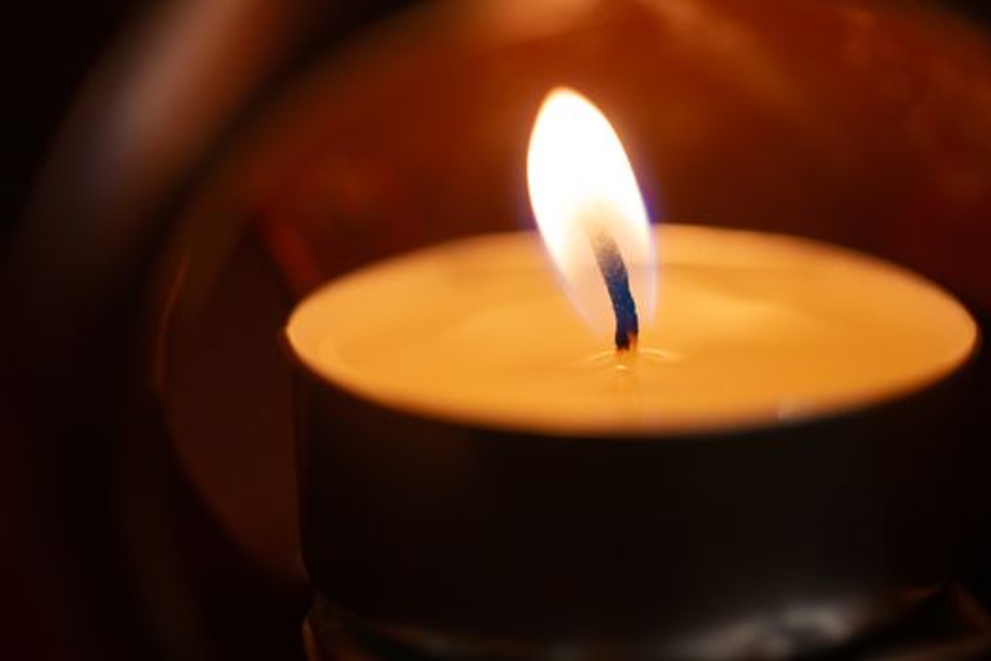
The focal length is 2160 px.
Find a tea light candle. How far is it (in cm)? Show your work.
Position in the image: (686, 346)
Endpoints: (301, 306), (974, 329)
Span in the image = √((974 − 301)² + (329 − 306)²) = 673 px
True span ≈ 4.0 cm
Distance = focal length × true span / span in the image = 2160 × 4.0 / 673 = 12.8 cm
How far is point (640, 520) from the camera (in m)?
0.109
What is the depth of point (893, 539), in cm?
11.2
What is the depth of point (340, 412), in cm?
11.4
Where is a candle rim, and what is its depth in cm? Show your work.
Position in the image: (646, 427)
Endpoints: (306, 371), (974, 354)
Span in the image = √((974 − 306)² + (371 − 354)²) = 668 px
True span ≈ 3.3 cm
Distance = focal length × true span / span in the image = 2160 × 3.3 / 668 = 10.7 cm
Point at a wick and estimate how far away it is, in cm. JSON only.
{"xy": [616, 286], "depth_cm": 12.2}
